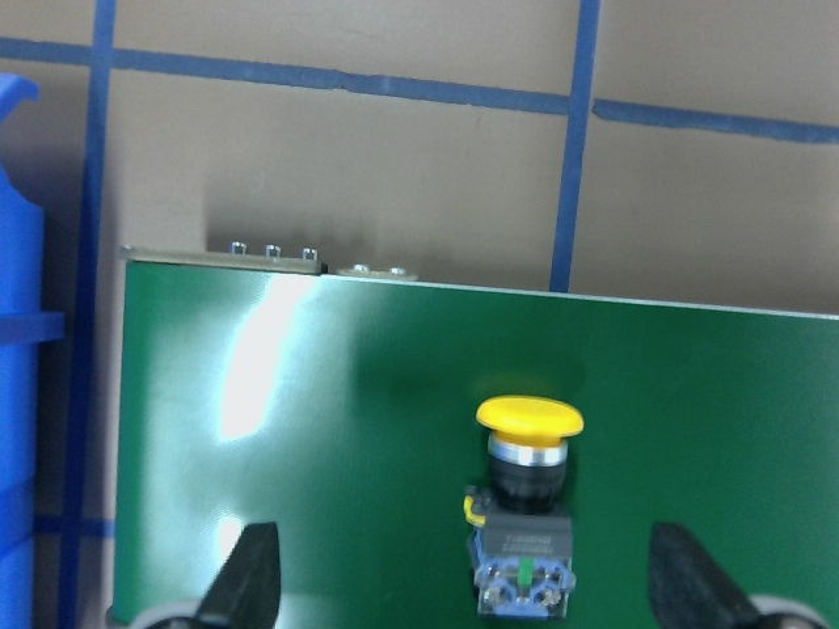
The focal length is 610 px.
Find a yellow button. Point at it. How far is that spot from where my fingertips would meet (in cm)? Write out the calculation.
Where the fingertips would meet: at (470, 534), depth ≈ 16.0 cm
Yellow button: at (522, 419), depth ≈ 23.8 cm
Ahead = object depth − fingertip depth = 23.8 − 16.0 = 7.8 cm
Right of the fingertips ≈ 2.7 cm
Down from the fingertips ≈ -1.7 cm
Distance = √(ahead² + right² + down²) = √(7.8² + 2.7² + (-1.7)²) = 8.4 cm
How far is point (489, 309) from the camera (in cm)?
24.6
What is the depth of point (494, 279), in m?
0.312
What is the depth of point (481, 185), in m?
0.309
